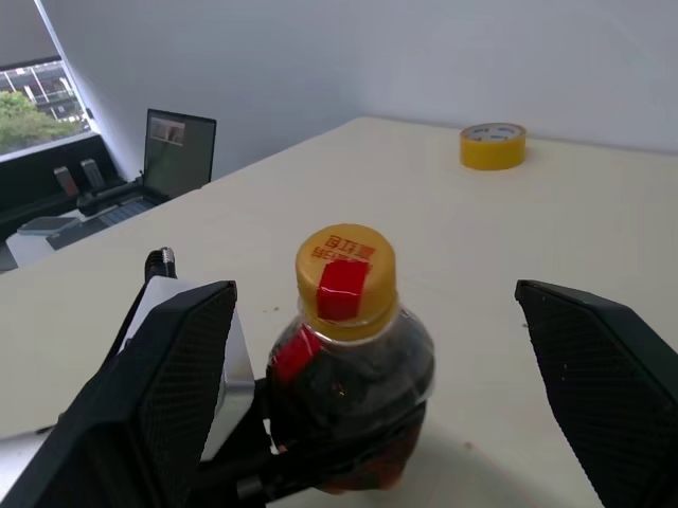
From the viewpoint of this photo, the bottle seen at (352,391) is 134 mm away.
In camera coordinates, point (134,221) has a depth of 596 mm.
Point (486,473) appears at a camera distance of 229 mm.
